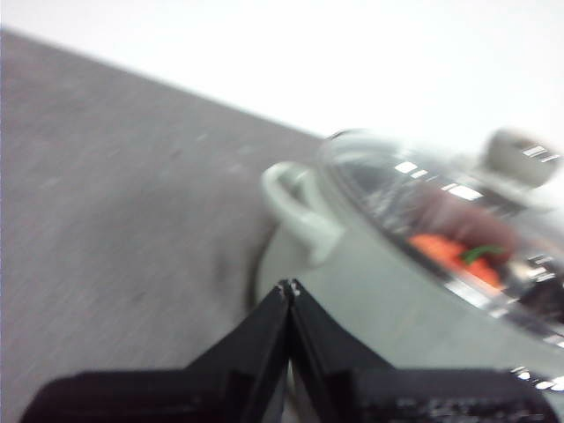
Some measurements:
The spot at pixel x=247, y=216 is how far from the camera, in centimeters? Around 44.7 centimeters.
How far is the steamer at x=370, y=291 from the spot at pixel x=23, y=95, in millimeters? About 505 millimeters.
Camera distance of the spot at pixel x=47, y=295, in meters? Close to 0.263 meters.
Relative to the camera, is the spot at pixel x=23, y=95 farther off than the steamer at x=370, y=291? Yes.
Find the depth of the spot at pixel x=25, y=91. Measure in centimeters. It's about 50.7 centimeters away.
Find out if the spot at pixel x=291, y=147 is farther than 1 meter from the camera No.
